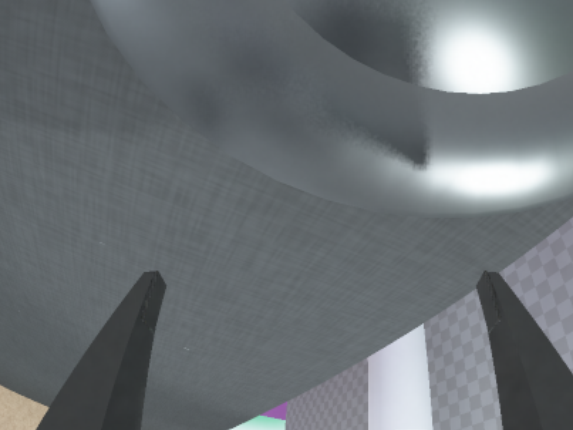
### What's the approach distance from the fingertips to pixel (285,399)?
Close to 5.8 cm.

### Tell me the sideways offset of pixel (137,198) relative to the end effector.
8.7 cm to the left.

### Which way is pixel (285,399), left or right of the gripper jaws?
It's left for pixel (285,399).

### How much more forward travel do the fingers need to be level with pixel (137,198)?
Approximately 5.9 cm.

